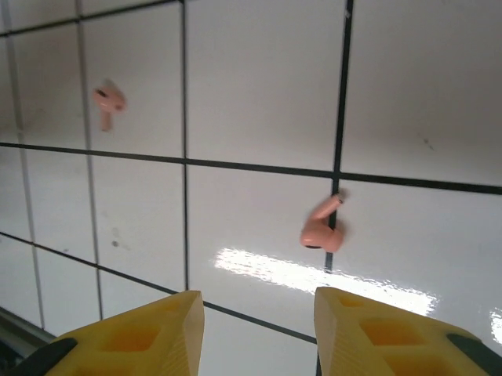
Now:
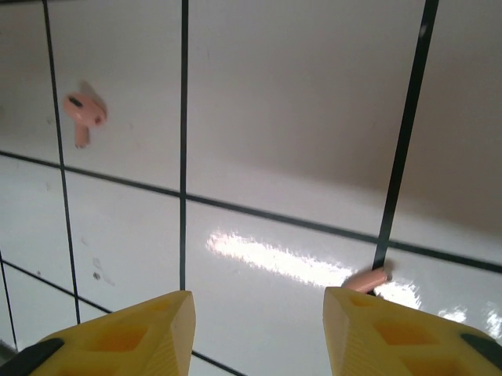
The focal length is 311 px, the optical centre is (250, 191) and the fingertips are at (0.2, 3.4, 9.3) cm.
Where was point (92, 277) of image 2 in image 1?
[111, 246]
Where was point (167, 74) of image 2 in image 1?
[171, 66]
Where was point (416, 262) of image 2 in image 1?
[361, 187]
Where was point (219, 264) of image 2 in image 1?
[214, 212]
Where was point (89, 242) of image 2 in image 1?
[109, 214]
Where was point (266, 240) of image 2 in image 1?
[249, 186]
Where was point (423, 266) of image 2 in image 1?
[366, 190]
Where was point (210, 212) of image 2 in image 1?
[206, 172]
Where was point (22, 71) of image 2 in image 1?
[58, 78]
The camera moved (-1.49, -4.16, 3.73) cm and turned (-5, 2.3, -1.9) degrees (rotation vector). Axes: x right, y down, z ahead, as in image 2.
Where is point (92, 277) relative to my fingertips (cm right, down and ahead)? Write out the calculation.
Same point in image 1: (111, 246)
Lens distortion: small
With the camera's turn undone = (111, 246) rotated by (5, -2.3, 1.9) degrees = (96, 214)
Parallax in y = 214 - 277 = -63 px
Pixels from centre = 214 - 191 = 23 px
Depth = (focal length * move down - pixels from centre * move ahead) / parallax = (311 * (-4.16) - 23 * 3.73) / (-63) = (-1293.76 - 85.79) / (-63) = -1379.55 / (-63) = 21.9 cm
Right of the camera: about -11.3 cm
Down from the camera: about 6.2 cm
Offset = (right, down, depth) - fingertips = (-11.3, 6.2, 21.9) - (0.2, 3.4, 9.3) = (-11.5, 2.8, 12.6) cm
Would the fingertips close on that exact spot? no
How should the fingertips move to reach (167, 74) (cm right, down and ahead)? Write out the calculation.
Same point in image 1: (171, 66)
Lens distortion: small
With the camera's turn undone = (171, 66) rotated by (5, -2.3, 1.9) degrees = (159, 29)
Parallax in y = 29 - 74 = -45 px
Pixels from centre = 29 - 191 = -162 px
Depth = (focal length * move down - pixels from centre * move ahead) / parallax = (311 * (-4.16) - (-162) * 3.73) / (-45) = (-1293.76 - (-604.26)) / (-45) = -689.5 / (-45) = 15.3 cm
Right of the camera = (x - centre x) * depth / focal length = (167 - 250) * 15.3 / 311 = -4.1 cm
Down from the camera = (y - centre y) * depth / focal length = (74 - 191) * 15.3 / 311 = -5.8 cm
Offset = (right, down, depth) - fingertips = (-4.1, -5.8, 15.3) - (0.2, 3.4, 9.3) = (-4.3, -9.2, 6.0) cm
Would the fingertips close on that exact spot? no
